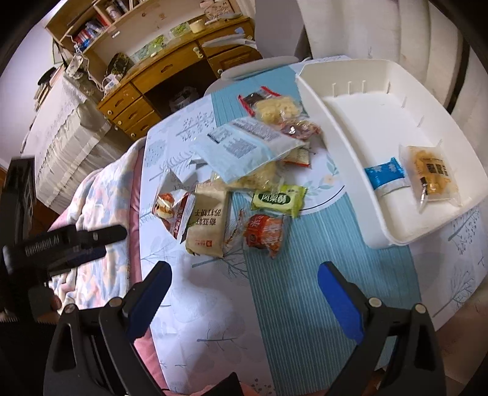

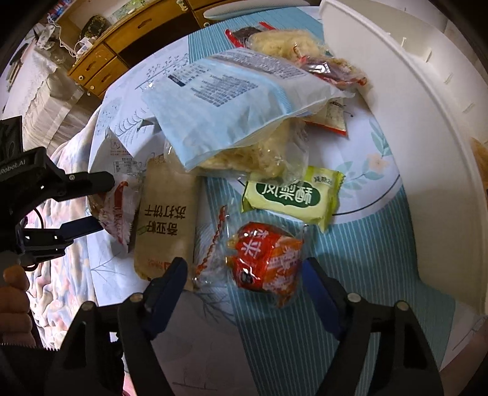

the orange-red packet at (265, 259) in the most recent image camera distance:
4.2 in
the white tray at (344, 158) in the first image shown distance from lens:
7.6 in
